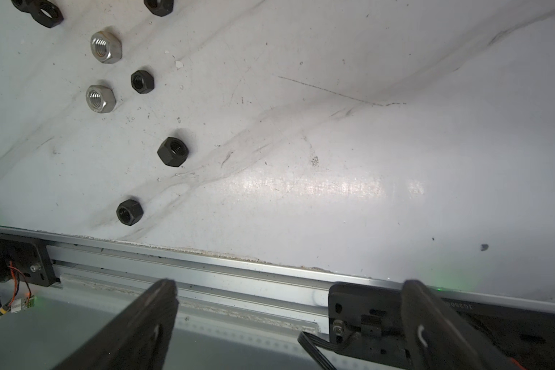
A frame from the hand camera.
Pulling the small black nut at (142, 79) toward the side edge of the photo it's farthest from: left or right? Right.
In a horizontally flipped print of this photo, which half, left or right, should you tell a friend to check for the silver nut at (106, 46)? Right.
